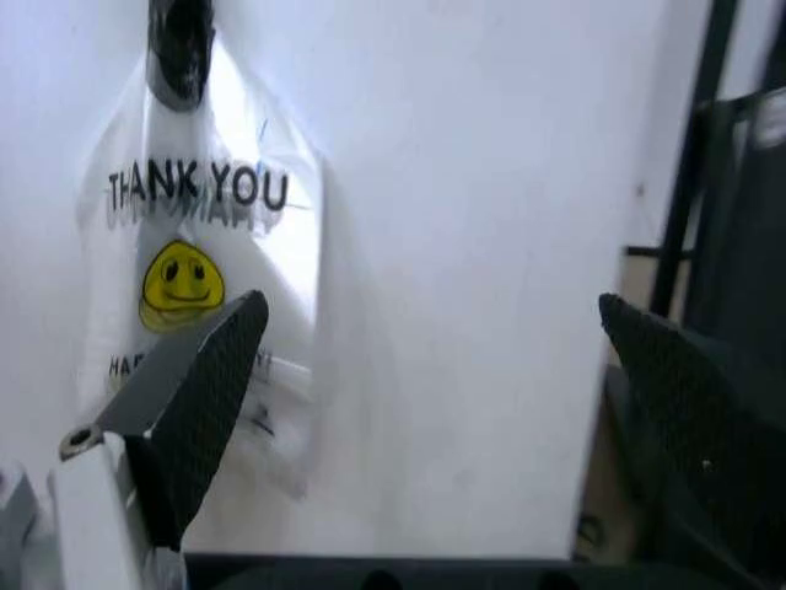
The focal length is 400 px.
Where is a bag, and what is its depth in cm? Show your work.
Location: (200, 197)
Edges: (82, 238), (319, 249)
Size in pixels = sqrt((319 - 82)^2 + (249 - 238)^2) = 237 px
Actual size ≈ 26.7 cm
Distance from the camera = focal length * actual size / size in pixels = 400 * 26.7 / 237 = 45.1 cm
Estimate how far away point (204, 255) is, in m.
0.42
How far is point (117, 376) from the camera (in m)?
0.41
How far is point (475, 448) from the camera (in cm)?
52.9
